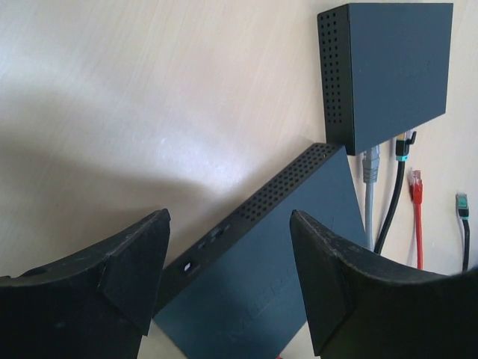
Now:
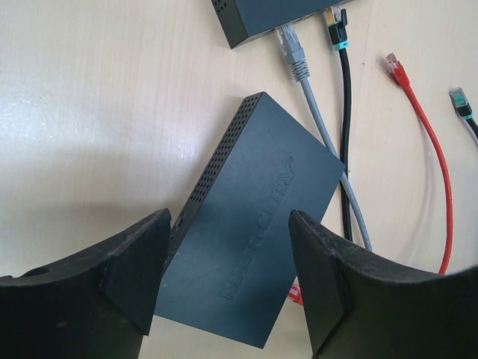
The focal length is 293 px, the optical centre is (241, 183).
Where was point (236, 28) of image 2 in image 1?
[342, 141]
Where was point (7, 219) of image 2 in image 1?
hidden
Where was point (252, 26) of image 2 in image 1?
[358, 145]
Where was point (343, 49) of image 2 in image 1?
[403, 162]
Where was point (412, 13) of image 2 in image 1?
[449, 129]
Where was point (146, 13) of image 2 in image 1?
[277, 114]
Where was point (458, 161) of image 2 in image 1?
[447, 252]
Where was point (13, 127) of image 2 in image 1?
hidden
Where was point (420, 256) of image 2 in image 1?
hidden
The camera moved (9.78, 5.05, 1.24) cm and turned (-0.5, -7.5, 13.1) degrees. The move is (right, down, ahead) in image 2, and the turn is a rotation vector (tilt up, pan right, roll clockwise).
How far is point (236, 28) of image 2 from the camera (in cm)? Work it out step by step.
In image 1: (342, 141)
Lens distortion: small
Corrected for the turn = (342, 141) rotated by (0.5, 7.5, -13.1) degrees = (374, 109)
Parallax in x = 374 - 236 = 138 px
Pixels from centre = 374 - 241 = 133 px
Depth = (focal length * move right - pixels from centre * move ahead) / parallax = (293 * 9.78 - 133 * 1.24) / 138 = (2865.54 - 164.92) / 138 = 2700.62 / 138 = 19.6 cm
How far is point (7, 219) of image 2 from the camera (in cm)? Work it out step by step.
In image 1: hidden, so can't triangulate
Depth by eye ≈ 15.3 cm
